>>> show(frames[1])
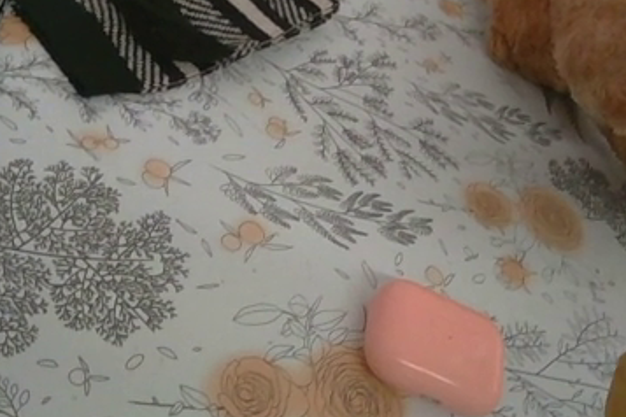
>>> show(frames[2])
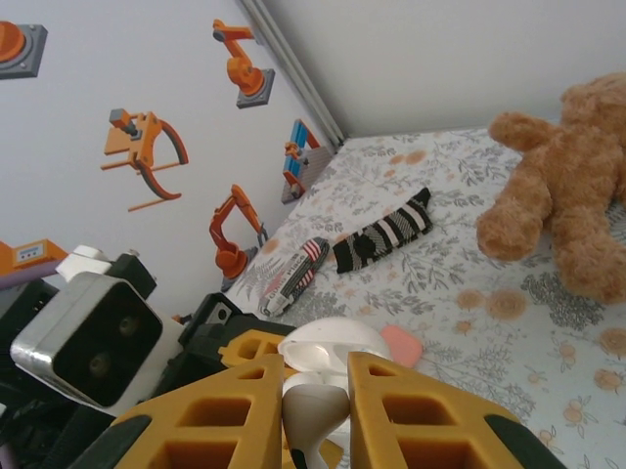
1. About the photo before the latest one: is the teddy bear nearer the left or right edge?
right
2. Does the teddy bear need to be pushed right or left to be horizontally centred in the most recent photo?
left
